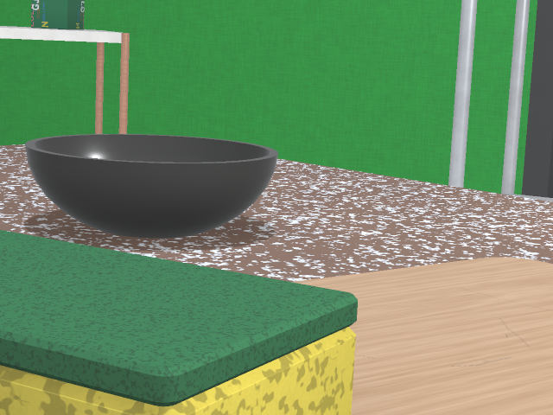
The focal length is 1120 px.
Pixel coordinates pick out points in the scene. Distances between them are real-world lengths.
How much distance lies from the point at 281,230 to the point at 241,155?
38 millimetres

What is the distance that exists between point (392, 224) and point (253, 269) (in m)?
0.11

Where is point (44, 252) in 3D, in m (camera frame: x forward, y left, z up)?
(0.243, 0.050, -0.010)

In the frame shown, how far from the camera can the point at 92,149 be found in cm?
45.6

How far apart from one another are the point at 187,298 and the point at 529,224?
11.66 inches

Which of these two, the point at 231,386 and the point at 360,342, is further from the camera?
the point at 360,342

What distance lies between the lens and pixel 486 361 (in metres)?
0.27

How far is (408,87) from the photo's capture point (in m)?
2.98

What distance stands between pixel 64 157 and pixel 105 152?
7.6cm

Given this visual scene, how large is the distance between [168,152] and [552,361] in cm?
23.1

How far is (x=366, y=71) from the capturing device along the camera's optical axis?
3.02 metres

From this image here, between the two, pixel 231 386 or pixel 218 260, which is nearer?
pixel 231 386

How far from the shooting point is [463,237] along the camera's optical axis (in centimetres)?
43.9

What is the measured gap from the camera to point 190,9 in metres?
3.23

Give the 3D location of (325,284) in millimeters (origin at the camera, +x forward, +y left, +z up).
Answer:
(347, -15, -24)

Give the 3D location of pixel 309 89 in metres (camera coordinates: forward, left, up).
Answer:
(3.100, -0.092, 0.326)

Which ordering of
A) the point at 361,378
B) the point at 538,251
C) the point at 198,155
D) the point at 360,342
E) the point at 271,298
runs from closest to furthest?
the point at 271,298
the point at 361,378
the point at 360,342
the point at 538,251
the point at 198,155

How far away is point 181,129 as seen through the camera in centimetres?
329.4

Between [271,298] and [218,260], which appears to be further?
[218,260]

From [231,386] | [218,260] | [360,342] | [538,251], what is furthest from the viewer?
[538,251]

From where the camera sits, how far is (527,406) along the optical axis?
241 millimetres

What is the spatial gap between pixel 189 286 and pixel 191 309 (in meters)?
0.02

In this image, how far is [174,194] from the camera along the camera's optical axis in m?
0.38
